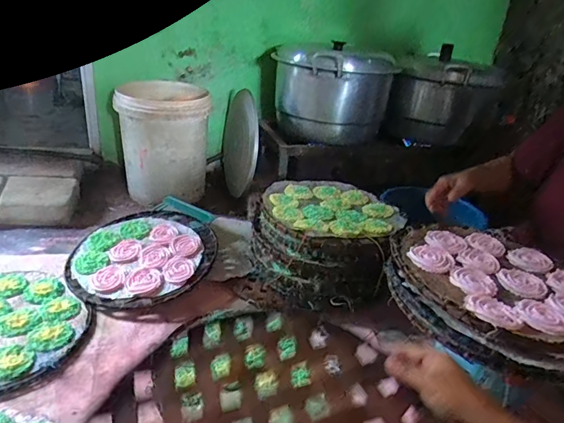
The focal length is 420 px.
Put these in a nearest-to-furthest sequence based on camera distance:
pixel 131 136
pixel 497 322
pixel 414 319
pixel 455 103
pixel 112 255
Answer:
pixel 497 322 < pixel 414 319 < pixel 112 255 < pixel 131 136 < pixel 455 103

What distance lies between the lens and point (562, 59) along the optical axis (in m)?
1.793

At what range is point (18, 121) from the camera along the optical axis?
2243 millimetres

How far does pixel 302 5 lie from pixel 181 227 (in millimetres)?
997

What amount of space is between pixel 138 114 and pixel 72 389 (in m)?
0.837

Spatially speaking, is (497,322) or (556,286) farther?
(556,286)

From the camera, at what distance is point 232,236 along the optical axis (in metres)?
1.356

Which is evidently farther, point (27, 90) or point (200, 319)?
point (27, 90)

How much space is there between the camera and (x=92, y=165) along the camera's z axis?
5.203ft

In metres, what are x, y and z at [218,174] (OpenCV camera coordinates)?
(-0.268, -0.157, 1.775)

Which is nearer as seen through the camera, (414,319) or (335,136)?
(414,319)

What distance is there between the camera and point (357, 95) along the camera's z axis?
1403mm

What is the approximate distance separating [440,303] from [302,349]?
269mm

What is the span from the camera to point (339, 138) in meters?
1.477

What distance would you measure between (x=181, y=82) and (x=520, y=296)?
4.486ft

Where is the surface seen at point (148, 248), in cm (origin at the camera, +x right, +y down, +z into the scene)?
(-35.5, 9.8, 111.2)

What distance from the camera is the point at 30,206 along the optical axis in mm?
1234

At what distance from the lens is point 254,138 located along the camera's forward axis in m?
1.382

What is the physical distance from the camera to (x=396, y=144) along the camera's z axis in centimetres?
171.0

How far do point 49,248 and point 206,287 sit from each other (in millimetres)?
492

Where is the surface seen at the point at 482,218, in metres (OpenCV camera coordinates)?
(0.585, 0.021, 1.224)

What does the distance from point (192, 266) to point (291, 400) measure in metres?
0.639

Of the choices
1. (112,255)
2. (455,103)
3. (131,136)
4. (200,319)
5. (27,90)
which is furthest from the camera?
(27,90)
